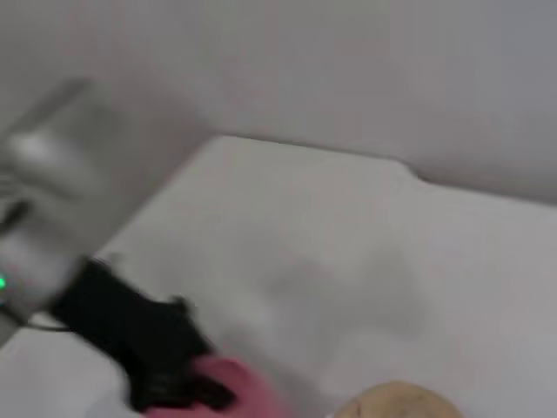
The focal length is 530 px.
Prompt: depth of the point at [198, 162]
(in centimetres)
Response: Approximately 78.3 cm.

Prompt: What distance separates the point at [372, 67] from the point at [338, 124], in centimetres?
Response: Approximately 11.0 cm.

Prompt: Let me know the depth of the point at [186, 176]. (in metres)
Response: Approximately 0.772 m.

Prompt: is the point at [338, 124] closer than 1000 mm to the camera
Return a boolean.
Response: True

